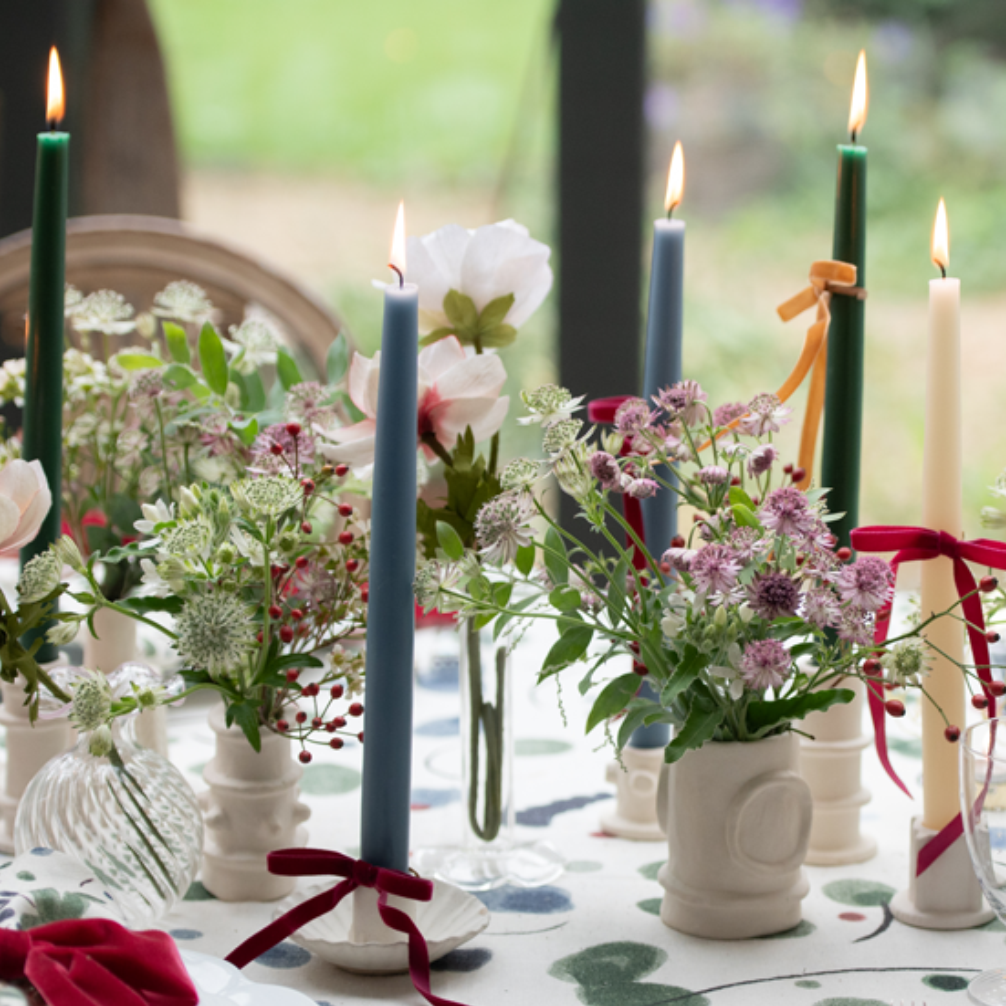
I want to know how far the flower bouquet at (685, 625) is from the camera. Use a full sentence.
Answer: From the lens, the flower bouquet at (685, 625) is about 1.123 m away.
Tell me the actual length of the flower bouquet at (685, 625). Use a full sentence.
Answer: End to end, the flower bouquet at (685, 625) spans about 0.274 m.
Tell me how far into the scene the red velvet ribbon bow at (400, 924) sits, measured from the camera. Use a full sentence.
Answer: The distance between the camera and the red velvet ribbon bow at (400, 924) comes out to 1.114 m.
